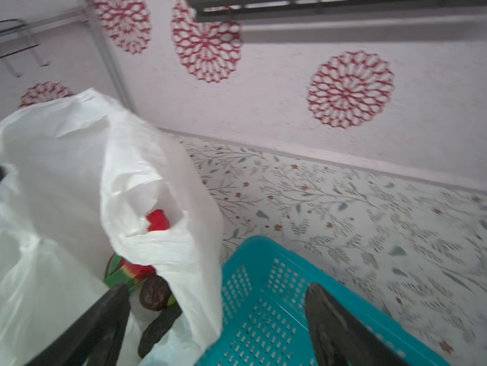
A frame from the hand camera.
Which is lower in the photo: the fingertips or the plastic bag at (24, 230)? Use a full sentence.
The fingertips are lower in the photo.

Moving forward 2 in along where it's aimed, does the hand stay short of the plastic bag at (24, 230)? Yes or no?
yes

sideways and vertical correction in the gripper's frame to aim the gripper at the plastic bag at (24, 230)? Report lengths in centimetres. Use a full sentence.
To line the gripper up with the plastic bag at (24, 230) in its own frame, it should move 18.9 cm to the left and 4.7 cm down.

